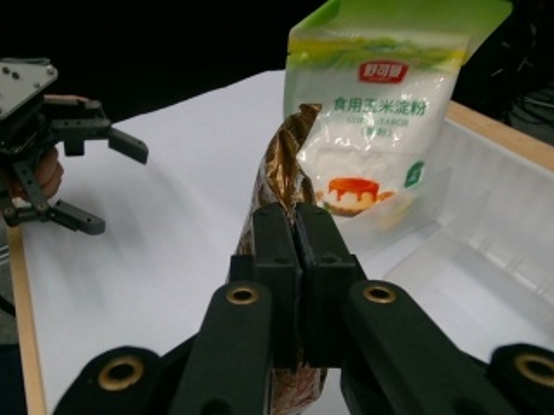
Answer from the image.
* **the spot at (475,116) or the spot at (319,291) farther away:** the spot at (475,116)
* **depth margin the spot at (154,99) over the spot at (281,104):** 53.6 centimetres
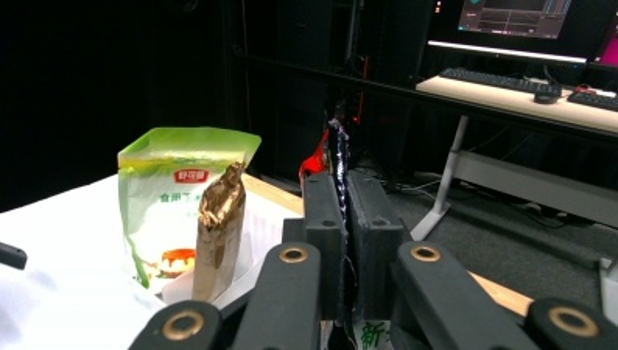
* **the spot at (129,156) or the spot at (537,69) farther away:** the spot at (537,69)
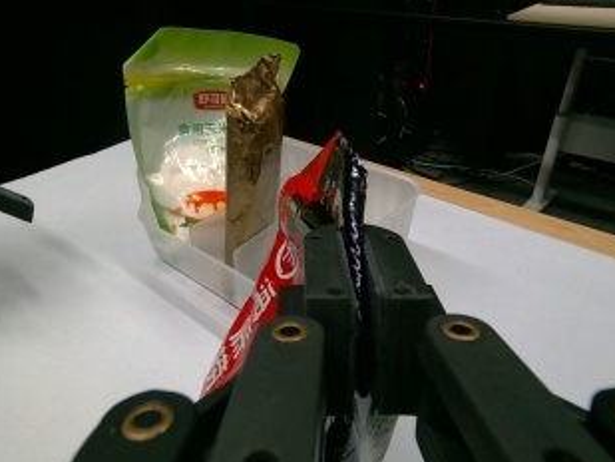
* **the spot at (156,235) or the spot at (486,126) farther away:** the spot at (486,126)
